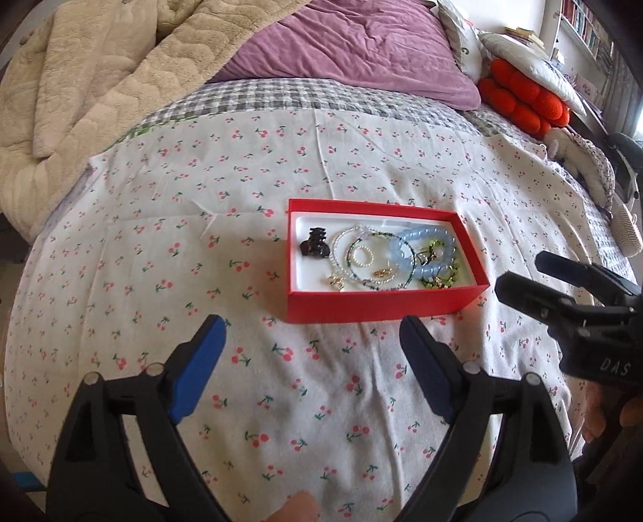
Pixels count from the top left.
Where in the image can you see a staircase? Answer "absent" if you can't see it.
absent
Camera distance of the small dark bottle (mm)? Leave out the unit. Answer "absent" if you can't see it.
absent
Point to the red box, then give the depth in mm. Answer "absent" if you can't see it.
(382, 303), 181 mm
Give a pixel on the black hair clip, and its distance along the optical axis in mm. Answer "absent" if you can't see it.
(314, 242), 195 mm
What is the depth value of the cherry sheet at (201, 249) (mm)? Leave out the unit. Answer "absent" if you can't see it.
229
